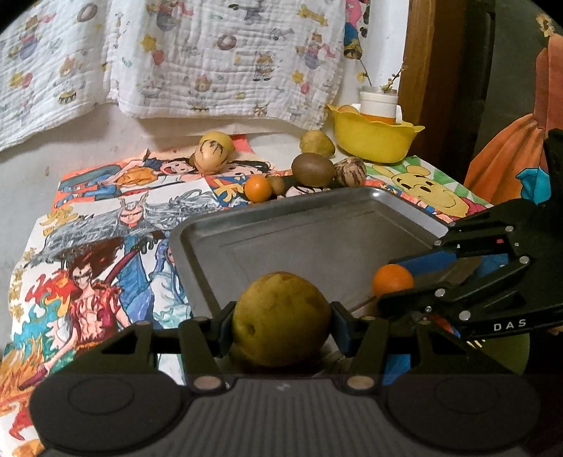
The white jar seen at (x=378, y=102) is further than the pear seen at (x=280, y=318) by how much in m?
0.334 m
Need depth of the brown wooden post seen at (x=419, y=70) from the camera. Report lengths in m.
0.471 m
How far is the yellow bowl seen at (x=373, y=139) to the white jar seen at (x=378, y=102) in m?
0.085 m
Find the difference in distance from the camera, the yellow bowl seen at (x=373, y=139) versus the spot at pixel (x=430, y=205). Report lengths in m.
0.083 m
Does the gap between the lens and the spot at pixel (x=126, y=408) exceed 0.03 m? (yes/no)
Yes
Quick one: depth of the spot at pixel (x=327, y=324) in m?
0.126 m
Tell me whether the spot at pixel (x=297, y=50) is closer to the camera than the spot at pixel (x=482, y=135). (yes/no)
Yes
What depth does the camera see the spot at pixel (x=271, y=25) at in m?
0.363 m
